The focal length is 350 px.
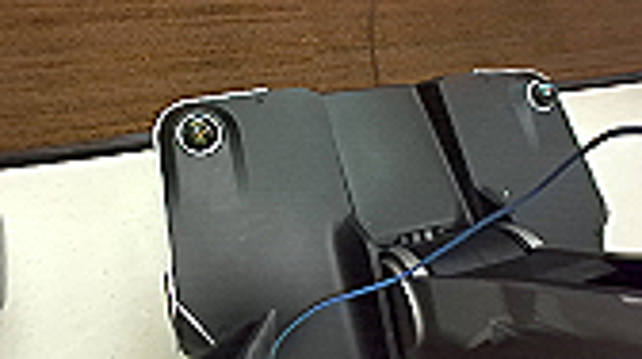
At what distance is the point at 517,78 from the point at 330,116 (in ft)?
1.086

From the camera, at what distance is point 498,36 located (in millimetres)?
963

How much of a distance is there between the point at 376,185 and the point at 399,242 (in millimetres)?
87

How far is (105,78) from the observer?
0.721 m

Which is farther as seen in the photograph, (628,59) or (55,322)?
(628,59)

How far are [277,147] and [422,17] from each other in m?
0.684

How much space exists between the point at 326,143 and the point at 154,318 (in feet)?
1.497

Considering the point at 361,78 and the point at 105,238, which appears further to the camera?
the point at 361,78

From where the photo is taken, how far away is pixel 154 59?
30.29 inches

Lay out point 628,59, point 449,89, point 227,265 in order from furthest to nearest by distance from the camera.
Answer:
point 628,59, point 449,89, point 227,265

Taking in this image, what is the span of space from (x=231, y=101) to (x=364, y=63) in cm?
48.8

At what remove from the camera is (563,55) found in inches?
39.48

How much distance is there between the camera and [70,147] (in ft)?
2.064

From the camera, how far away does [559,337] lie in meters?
0.218

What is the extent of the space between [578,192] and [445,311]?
0.389 metres

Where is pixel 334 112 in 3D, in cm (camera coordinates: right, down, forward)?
(2.1, -10.2, 52.7)

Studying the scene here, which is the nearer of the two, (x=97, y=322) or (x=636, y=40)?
(x=97, y=322)

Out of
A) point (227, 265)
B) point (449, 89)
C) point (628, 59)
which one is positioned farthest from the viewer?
point (628, 59)

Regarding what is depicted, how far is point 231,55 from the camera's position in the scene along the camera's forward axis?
0.772m

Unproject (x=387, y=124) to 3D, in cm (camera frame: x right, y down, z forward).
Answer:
(10.5, -8.7, 54.3)

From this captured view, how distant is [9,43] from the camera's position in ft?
2.250

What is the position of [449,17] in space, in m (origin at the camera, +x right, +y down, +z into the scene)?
(0.344, -0.437, 0.929)

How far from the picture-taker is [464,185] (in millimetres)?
522
